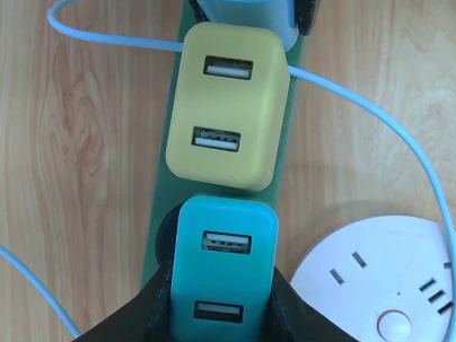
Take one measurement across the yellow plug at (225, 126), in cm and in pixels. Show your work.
True size: about 4.0 cm
Endpoints: (216, 183), (242, 26)
Size in the image = sqrt((242 - 216)^2 + (183 - 26)^2) = 159 px
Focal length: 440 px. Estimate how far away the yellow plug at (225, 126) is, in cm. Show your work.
Depth = focal length * true size / size in the image = 440 * 4.0 / 159 = 11.1 cm
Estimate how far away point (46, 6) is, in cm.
26.1
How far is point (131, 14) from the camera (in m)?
0.251
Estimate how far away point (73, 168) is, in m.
0.257
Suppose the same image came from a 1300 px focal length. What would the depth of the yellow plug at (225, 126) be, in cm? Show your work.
Depth = focal length * true size / size in the image = 1300 * 4.0 / 159 = 32.7 cm
